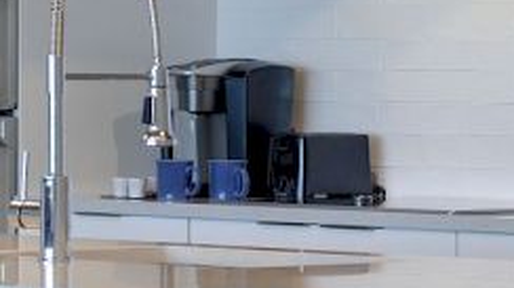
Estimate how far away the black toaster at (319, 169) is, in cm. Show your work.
Edge pixels: (268, 189), (385, 190)
Actual size: about 31.4 cm
Size in pixels = sqrt((385 - 268)^2 + (190 - 189)^2) = 117 px
Focal length: about 2590 px
Distance = focal length * actual size / size in pixels = 2590 * 31.4 / 117 = 695.1 cm
